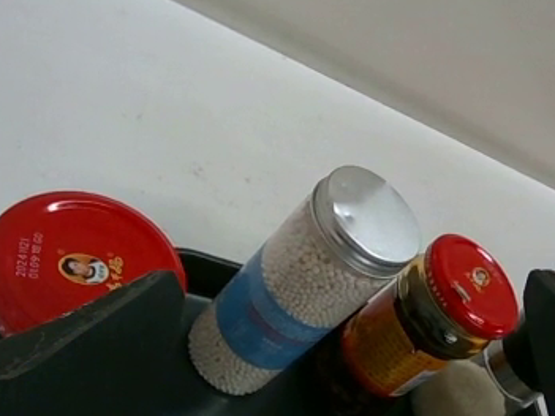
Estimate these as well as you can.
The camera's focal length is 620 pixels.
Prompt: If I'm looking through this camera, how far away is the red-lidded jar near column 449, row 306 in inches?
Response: about 12.7 inches

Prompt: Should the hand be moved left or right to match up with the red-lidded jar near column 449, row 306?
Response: right

